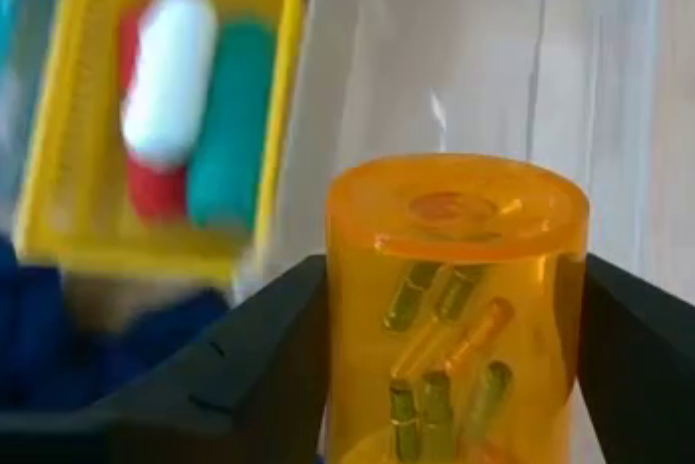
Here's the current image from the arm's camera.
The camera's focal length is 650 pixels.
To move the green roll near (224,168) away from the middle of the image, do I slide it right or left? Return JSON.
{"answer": "left"}

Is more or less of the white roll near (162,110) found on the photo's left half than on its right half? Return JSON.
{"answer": "more"}

